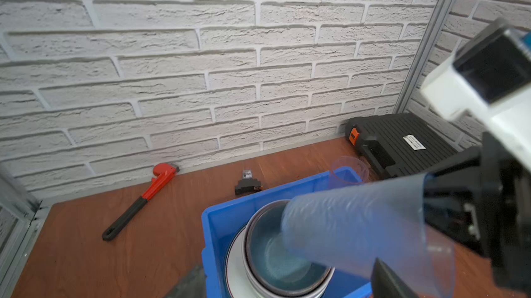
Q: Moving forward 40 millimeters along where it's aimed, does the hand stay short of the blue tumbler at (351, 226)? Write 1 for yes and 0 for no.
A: 1
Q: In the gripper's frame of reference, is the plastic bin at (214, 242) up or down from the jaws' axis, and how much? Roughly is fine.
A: down: 23 centimeters
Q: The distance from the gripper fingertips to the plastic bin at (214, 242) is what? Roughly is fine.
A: 35 centimeters
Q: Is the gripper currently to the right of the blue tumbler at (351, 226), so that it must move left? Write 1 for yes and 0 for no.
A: 0
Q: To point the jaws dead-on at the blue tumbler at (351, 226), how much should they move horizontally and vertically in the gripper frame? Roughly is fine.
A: right: 5 centimeters, down: 4 centimeters
